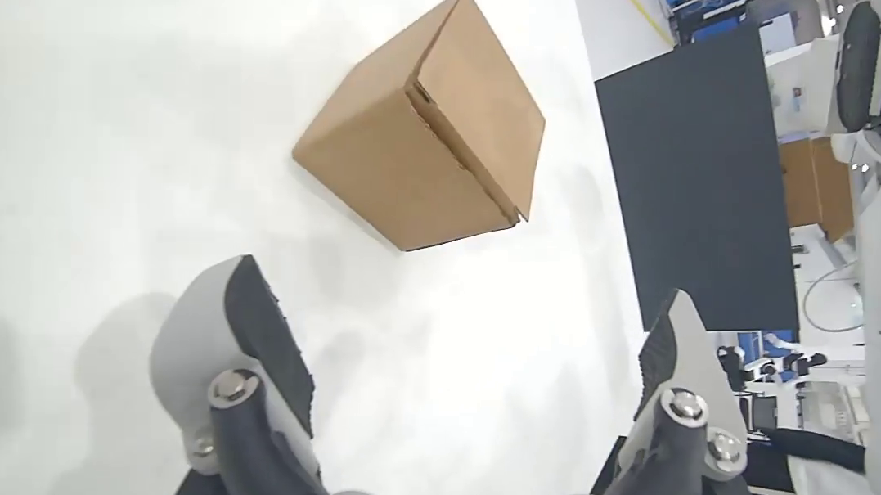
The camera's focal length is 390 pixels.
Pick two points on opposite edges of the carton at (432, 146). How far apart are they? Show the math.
Real size ≈ 11.4 cm
Edge pixels: (348, 207), (524, 82)
Size in pixels = √((524 - 348)² + (207 - 82)²) = 216 px
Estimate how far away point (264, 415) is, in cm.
7.6
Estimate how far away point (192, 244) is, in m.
0.153
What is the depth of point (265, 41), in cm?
18.6
